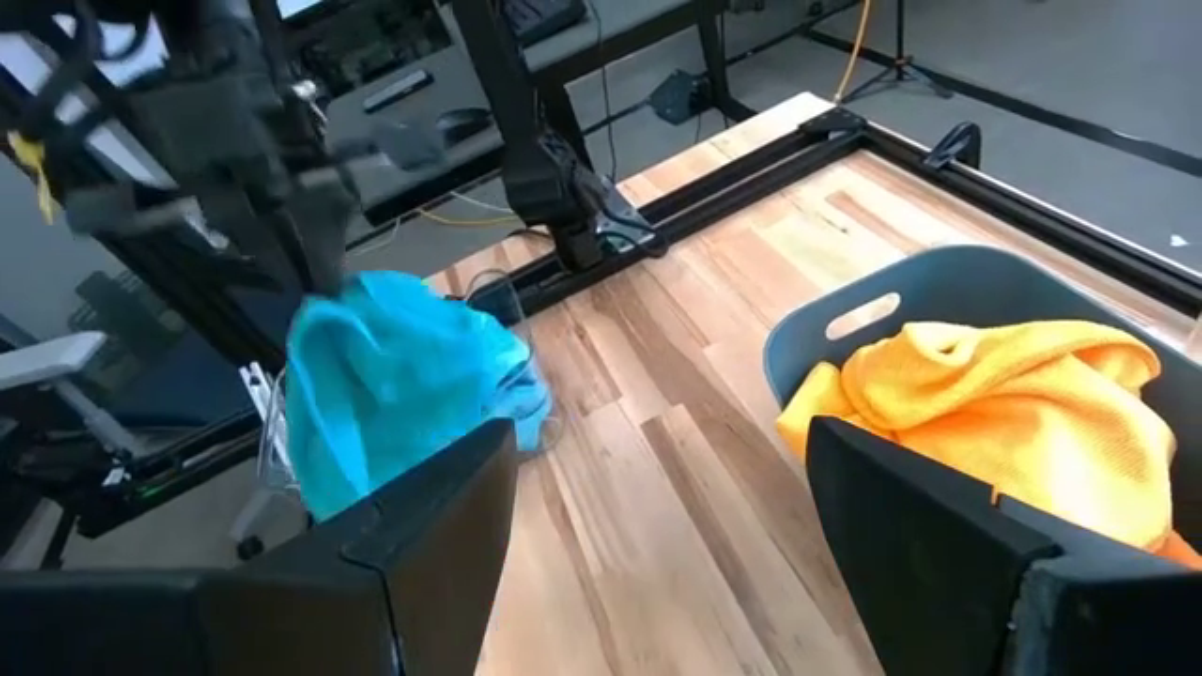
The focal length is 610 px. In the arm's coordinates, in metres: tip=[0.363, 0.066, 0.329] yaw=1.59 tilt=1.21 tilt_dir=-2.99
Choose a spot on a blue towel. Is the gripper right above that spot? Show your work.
Blue towel: pixel (410, 367)
Spot straight below the gripper: below the picture
Error right in the picture ≈ -0.178 m
Error up in the picture ≈ 0.184 m
Picture right, in the arm's axes = (cos(yaw), sin(yaw)) = (cos(1.59), sin(1.59)) = (-0.019, 1.000)
Picture up, in the arm's axes = (-sin(yaw), cos(yaw)) = (-1.000, -0.019)
Move = error right * picture right + error up * picture up = -0.178 * (-0.019, 1.000) + 0.184 * (-1.000, -0.019) = (-0.181, -0.181) m
Target = tip + move = (0.363, 0.066) + (-0.181, -0.181) = (0.182, -0.115) m
Distance to move = sqrt((-0.181)^2 + (-0.181)^2) = 0.256 m
Lined up (within 0.02 m)? 0.256 >= 0.02, so no
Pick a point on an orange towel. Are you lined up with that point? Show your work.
Orange towel: pixel (1007, 400)
Spot straight below the gripper: below the picture
Error right in the picture ≈ 0.143 m
Error up in the picture ≈ 0.157 m
Picture right, in the arm's axes = (cos(yaw), sin(yaw)) = (cos(1.59), sin(1.59)) = (-0.019, 1.000)
Picture up, in the arm's axes = (-sin(yaw), cos(yaw)) = (-1.000, -0.019)
Move = error right * picture right + error up * picture up = 0.143 * (-0.019, 1.000) + 0.157 * (-1.000, -0.019) = (-0.160, 0.140) m
Target = tip + move = (0.363, 0.066) + (-0.160, 0.140) = (0.203, 0.206) m
Distance to move = sqrt((-0.160)^2 + 0.140^2) = 0.213 m
Lined up (within 0.02 m)? 0.213 >= 0.02, so no
